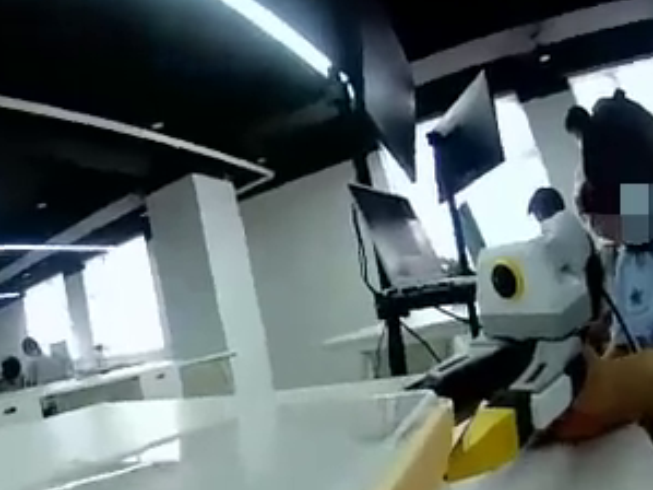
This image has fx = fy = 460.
(1) what depth is the spot at pixel (x=3, y=311) at
I need it in m. No need to be exact. Number only.
Solution: 5.4
(2) Which of the spot at pixel (x=143, y=180) and the spot at pixel (x=105, y=344) is at the front, depth-wise?
Solution: spot at pixel (x=143, y=180)
(3) Is the spot at pixel (x=568, y=432) or the spot at pixel (x=36, y=364) the nearer one?
Solution: spot at pixel (x=568, y=432)
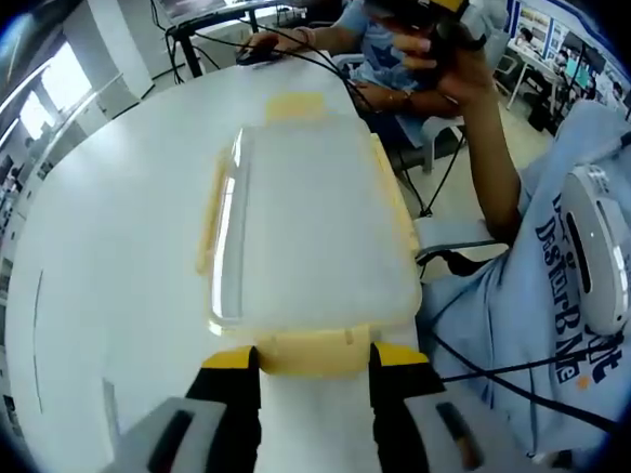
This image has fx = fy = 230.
(4) what depth is the spot at pixel (x=171, y=181) at
I need it in m. No need to be exact. Number only.
Solution: 0.2
(5) Which of the spot at pixel (x=248, y=103) and the mouse located at (x=251, y=55) is at the front, depth-wise?
Solution: spot at pixel (x=248, y=103)
(6) Is the spot at pixel (x=343, y=146) or the spot at pixel (x=283, y=327) the nearer one?
Solution: spot at pixel (x=283, y=327)
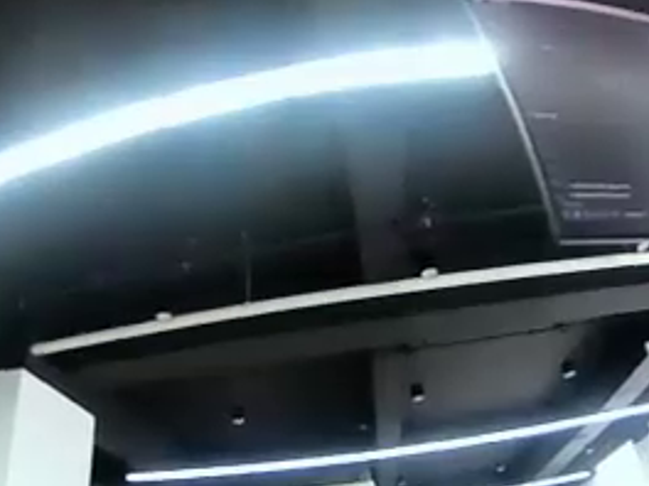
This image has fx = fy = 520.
(7) what depth is the spot at pixel (x=84, y=72) at
I need it in m. No need to be exact. Number only.
Solution: 2.1
(8) Which of the spot at pixel (x=104, y=3) and the spot at pixel (x=473, y=465) is at the front, depth-wise?
Solution: spot at pixel (x=104, y=3)
(9) Is the spot at pixel (x=551, y=303) or the spot at pixel (x=180, y=435) the nearer one?
Solution: spot at pixel (x=551, y=303)
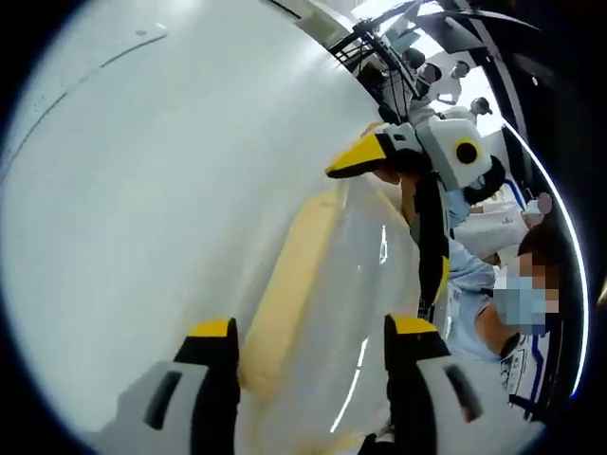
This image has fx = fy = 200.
(10) what depth is the white tabletop located at (x=143, y=209) at
I need it in m. No need to be exact. Number only.
Solution: 0.1
(11) Which of the spot at pixel (x=262, y=110) and the spot at pixel (x=209, y=168) is at the front, depth-wise?
Solution: spot at pixel (x=209, y=168)
(12) Is the spot at pixel (x=170, y=118) or the spot at pixel (x=453, y=174) the nearer one?
Solution: spot at pixel (x=170, y=118)
